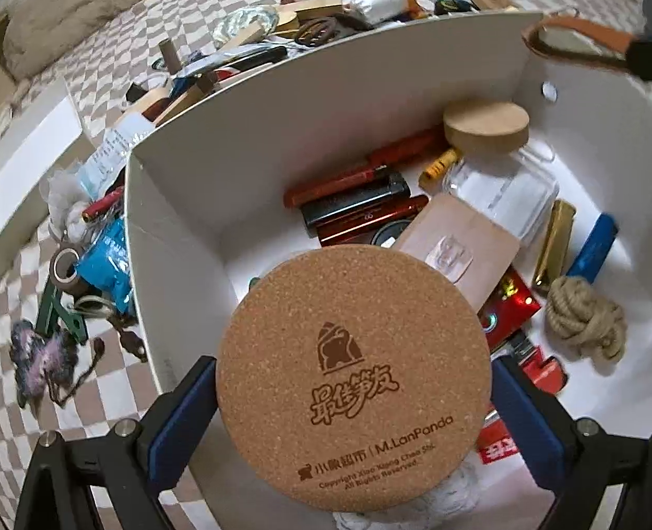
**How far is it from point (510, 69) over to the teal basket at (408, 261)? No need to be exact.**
not found

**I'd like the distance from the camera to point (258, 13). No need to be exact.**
29 centimetres

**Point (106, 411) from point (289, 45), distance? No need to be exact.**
37 centimetres

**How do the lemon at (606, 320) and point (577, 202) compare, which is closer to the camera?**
no lemon visible

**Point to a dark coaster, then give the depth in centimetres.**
not in the image

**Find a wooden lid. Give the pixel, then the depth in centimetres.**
(487, 125), 19 centimetres

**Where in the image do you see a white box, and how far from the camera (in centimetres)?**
(179, 203), 18 centimetres

